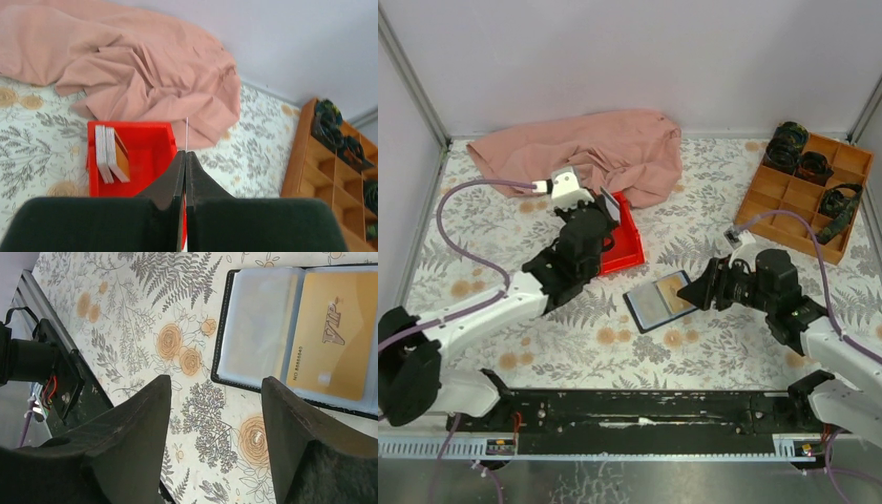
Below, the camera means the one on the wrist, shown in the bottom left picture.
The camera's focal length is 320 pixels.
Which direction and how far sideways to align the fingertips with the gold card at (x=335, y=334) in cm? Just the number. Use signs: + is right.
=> 8.1
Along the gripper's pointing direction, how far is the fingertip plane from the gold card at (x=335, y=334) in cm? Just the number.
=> 6.4
